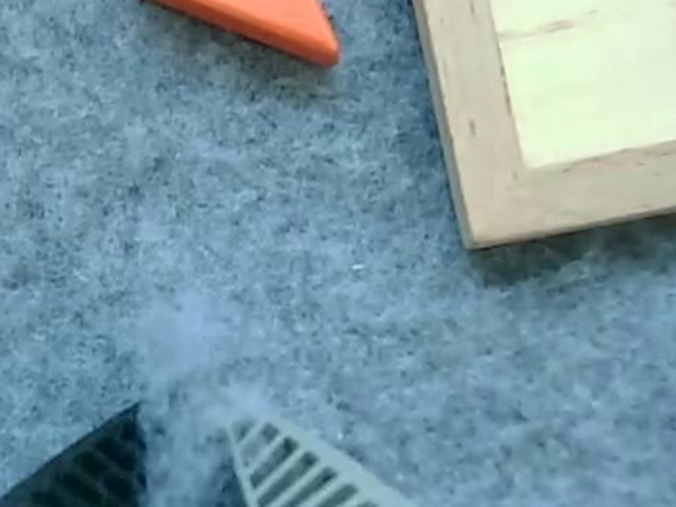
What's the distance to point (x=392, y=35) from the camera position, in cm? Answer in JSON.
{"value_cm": 13.5}
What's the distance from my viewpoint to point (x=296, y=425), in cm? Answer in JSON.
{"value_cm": 12.7}
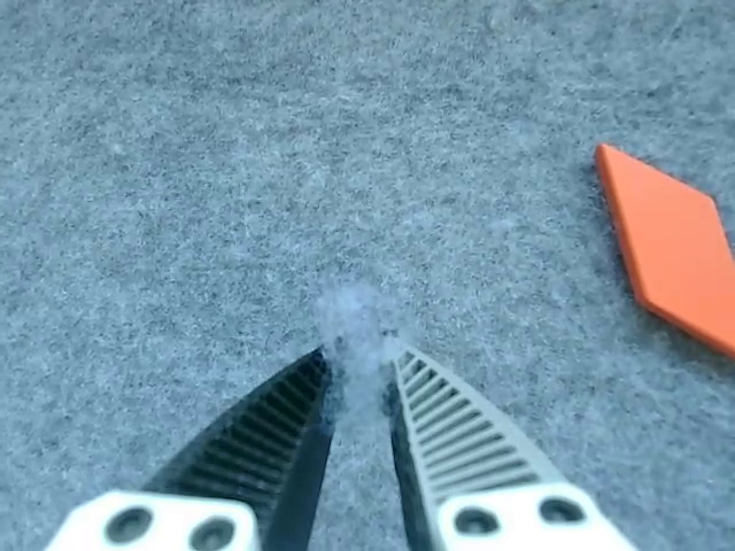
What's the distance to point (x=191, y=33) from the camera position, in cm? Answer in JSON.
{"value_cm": 20.0}
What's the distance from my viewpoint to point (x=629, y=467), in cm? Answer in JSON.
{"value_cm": 14.5}
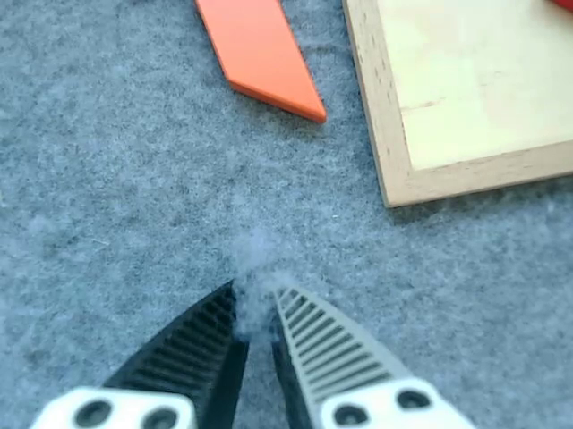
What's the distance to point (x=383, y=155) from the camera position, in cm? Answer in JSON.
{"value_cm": 12.1}
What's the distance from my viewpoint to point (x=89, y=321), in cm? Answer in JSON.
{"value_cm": 13.8}
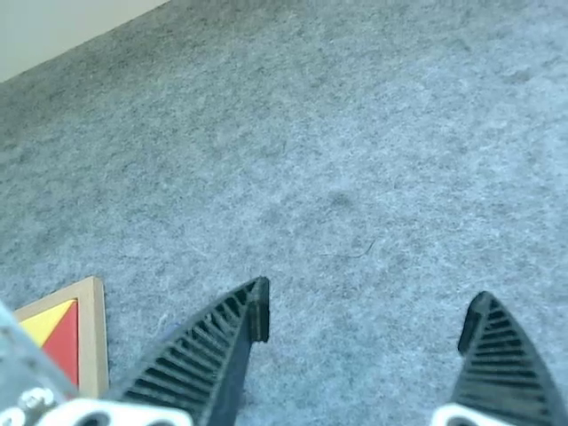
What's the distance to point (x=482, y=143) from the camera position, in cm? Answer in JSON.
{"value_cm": 20.6}
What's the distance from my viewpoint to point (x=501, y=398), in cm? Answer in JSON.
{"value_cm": 8.1}
